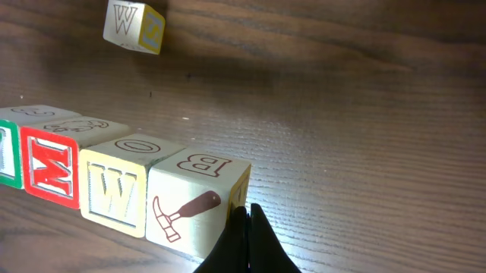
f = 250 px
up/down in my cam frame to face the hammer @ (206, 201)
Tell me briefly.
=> I'd say up.
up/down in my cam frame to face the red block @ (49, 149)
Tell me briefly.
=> I'd say up.
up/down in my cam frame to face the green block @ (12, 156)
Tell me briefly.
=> I'd say up.
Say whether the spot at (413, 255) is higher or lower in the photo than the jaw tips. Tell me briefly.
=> The spot at (413, 255) is lower in the photo.
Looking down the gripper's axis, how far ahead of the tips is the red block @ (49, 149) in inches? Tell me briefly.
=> 0.6 inches or so.
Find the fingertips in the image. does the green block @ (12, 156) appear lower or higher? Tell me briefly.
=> In the image, the green block @ (12, 156) appears higher than the fingertips.
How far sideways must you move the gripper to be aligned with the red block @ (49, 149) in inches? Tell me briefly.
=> 3.0 inches to the left, approximately.
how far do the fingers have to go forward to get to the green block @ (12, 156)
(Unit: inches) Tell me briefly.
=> Approximately 0.8 inches.
